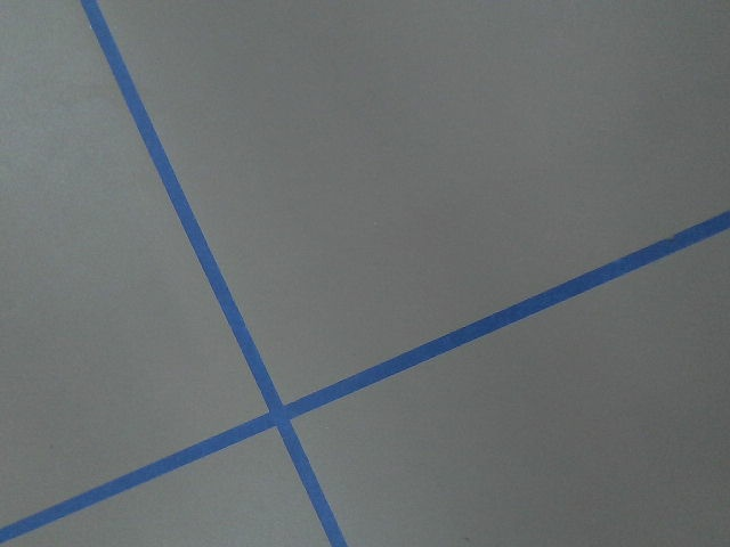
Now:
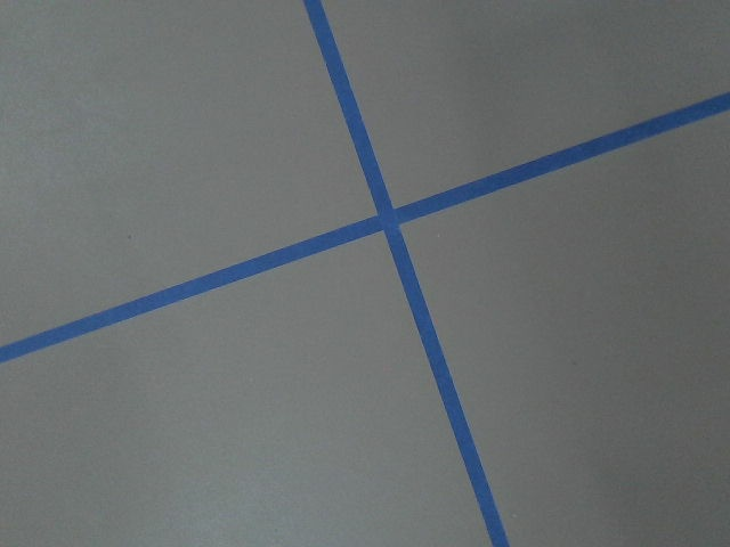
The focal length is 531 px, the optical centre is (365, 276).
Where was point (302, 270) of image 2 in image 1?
[209, 465]
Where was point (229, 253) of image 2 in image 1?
[142, 453]
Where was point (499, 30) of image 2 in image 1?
[361, 235]
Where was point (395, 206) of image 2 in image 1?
[284, 403]
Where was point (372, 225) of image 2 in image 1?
[264, 422]
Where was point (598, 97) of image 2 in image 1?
[460, 288]
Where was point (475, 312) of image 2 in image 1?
[370, 493]
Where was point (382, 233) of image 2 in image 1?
[275, 428]
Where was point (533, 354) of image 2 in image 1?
[429, 529]
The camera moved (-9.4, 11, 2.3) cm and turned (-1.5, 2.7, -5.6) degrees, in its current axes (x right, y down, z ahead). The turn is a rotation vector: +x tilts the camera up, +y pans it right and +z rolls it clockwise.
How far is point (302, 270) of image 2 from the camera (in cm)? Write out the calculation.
Match in image 1: (209, 465)
Lens distortion: small
Without the rotation = (209, 465) rotated by (1.5, -2.7, 5.6) degrees = (166, 435)
Parallax in y = 435 - 270 = 165 px
Pixels from centre = 435 - 276 = 159 px
Depth = (focal length * move down - pixels from centre * move ahead) / parallax = (531 * 11 - 159 * 2.3) / 165 = (5841 - 365.7) / 165 = 5475.3 / 165 = 33.2 cm
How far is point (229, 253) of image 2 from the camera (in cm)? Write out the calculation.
Match in image 1: (142, 453)
Lens distortion: small
Without the rotation = (142, 453) rotated by (1.5, -2.7, 5.6) degrees = (98, 417)
Parallax in y = 417 - 253 = 164 px
Pixels from centre = 417 - 276 = 141 px
Depth = (focal length * move down - pixels from centre * move ahead) / parallax = (531 * 11 - 141 * 2.3) / 164 = (5841 - 324.3) / 164 = 5516.7 / 164 = 33.6 cm
